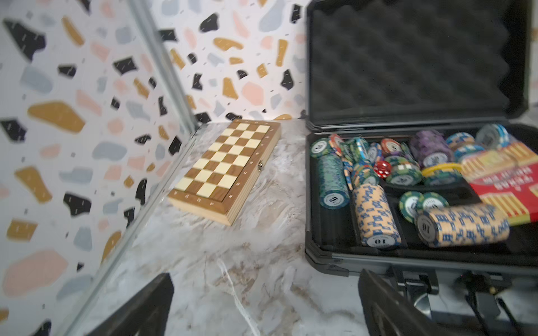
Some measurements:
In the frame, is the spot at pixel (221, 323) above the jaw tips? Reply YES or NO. NO.
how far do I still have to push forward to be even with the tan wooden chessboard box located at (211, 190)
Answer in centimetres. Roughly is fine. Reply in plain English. To be level with the tan wooden chessboard box located at (211, 190), the gripper must still advance 20 centimetres.
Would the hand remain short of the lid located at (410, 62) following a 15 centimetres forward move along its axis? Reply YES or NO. YES
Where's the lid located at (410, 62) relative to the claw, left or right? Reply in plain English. Aligning the TCP with the lid located at (410, 62) requires a shift to the right.
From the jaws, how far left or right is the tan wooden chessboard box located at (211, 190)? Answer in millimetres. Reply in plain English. Lining my fingers up with the tan wooden chessboard box located at (211, 190) takes a sideways move of 88 millimetres left.
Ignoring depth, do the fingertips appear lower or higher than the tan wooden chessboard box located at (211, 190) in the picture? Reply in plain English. In the picture, the fingertips appear lower than the tan wooden chessboard box located at (211, 190).
